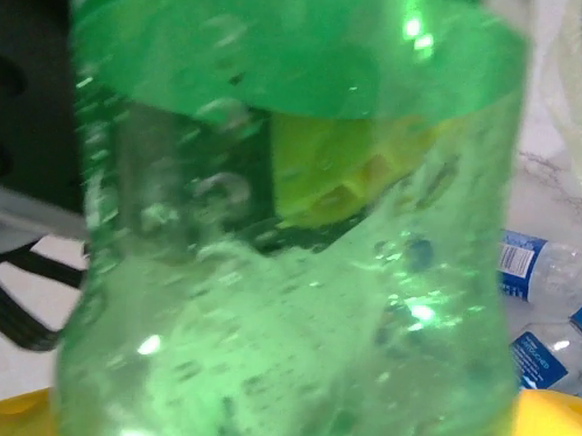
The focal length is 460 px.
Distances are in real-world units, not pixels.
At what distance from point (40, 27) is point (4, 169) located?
30 mm

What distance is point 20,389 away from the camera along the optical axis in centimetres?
59.3

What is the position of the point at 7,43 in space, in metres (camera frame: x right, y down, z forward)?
(-0.046, -0.028, 0.075)

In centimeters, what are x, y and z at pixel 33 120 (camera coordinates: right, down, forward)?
(-4.2, -1.6, 7.5)

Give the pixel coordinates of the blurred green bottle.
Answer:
[288, 301]

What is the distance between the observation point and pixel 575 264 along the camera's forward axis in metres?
0.371

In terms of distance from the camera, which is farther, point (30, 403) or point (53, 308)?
point (53, 308)

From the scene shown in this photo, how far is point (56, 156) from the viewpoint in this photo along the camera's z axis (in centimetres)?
7.7

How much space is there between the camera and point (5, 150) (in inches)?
2.73

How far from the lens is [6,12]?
0.255 ft

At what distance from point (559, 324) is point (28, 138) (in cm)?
40.0

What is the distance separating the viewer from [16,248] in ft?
0.337

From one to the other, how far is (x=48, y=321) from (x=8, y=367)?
71mm

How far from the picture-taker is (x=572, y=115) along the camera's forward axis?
0.192m

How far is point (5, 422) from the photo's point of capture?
7.3cm

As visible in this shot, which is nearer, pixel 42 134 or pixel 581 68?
pixel 42 134

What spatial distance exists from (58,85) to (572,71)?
0.191 m

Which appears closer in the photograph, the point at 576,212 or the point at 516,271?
the point at 516,271
